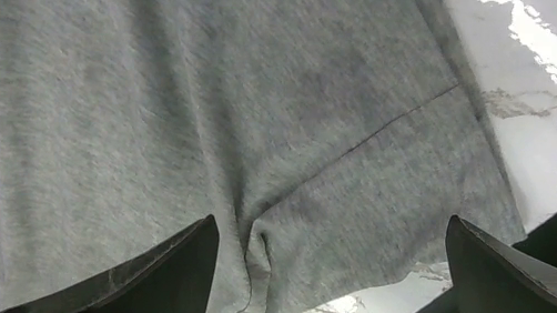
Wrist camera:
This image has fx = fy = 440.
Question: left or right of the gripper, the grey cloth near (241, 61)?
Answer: left

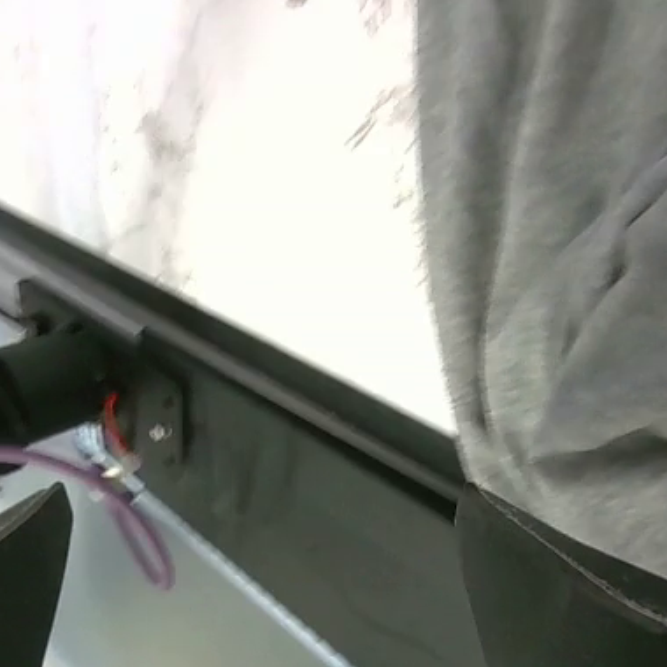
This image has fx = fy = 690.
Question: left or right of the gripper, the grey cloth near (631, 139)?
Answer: right

